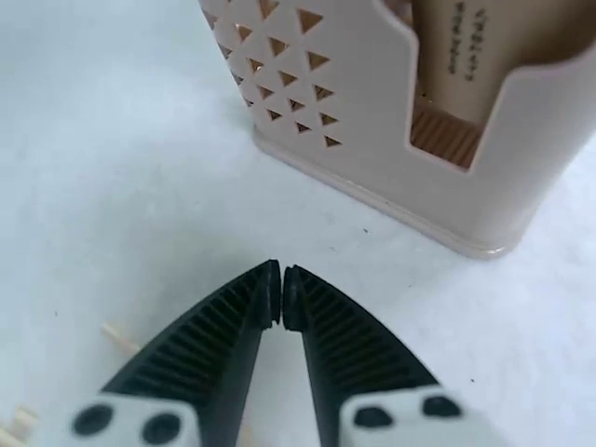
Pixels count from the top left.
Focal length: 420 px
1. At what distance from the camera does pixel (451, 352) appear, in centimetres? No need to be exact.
Relative to the camera, pixel (451, 352) sits at a depth of 17 cm.
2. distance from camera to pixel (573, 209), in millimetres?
The range from the camera to pixel (573, 209) is 185 mm.
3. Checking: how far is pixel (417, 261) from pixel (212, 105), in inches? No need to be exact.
Between pixel (417, 261) and pixel (212, 105), the distance is 6 in.
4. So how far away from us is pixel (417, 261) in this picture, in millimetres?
Looking through the camera, pixel (417, 261) is about 188 mm away.
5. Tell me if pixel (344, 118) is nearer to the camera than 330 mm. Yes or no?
Yes
